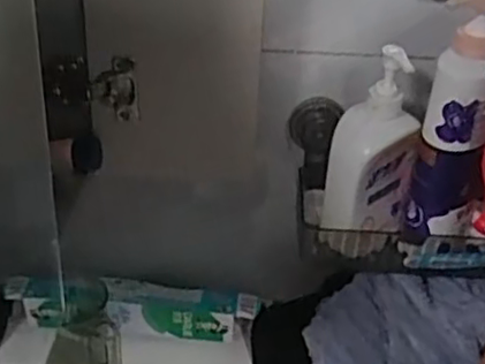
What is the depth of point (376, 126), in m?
0.621
